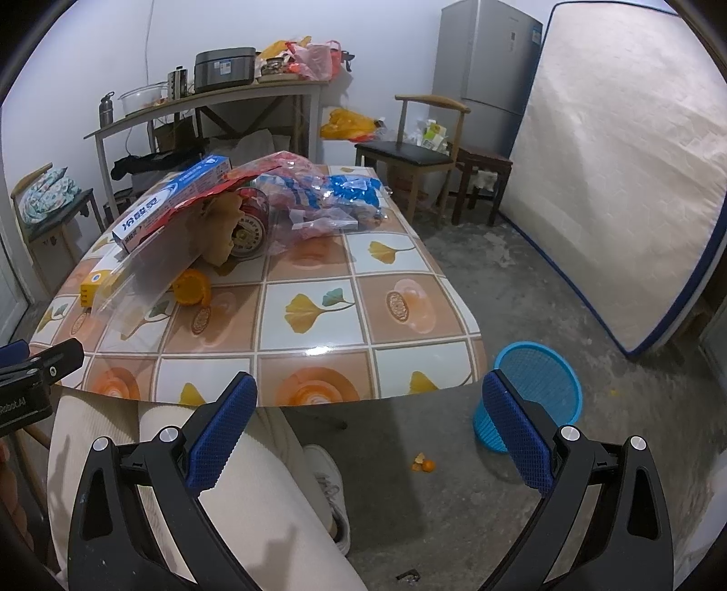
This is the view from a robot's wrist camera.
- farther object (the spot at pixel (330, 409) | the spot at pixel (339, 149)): spot at pixel (339, 149)
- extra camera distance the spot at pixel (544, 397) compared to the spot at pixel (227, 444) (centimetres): 53.7
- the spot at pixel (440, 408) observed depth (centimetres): 72.3
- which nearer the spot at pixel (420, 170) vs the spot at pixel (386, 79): spot at pixel (420, 170)
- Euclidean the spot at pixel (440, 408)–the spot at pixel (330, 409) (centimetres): 30.0
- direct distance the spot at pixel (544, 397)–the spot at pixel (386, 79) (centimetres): 236.4
